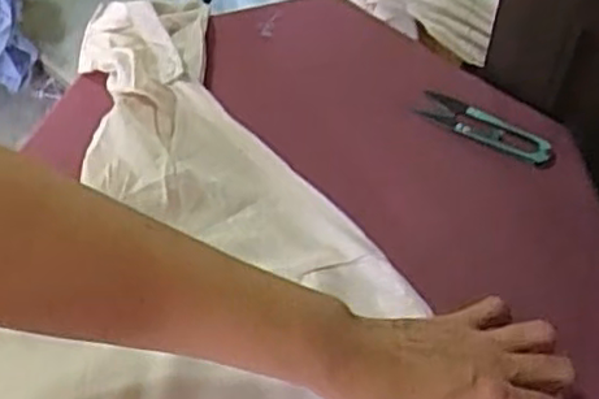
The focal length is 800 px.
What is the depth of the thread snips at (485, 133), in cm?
56.2
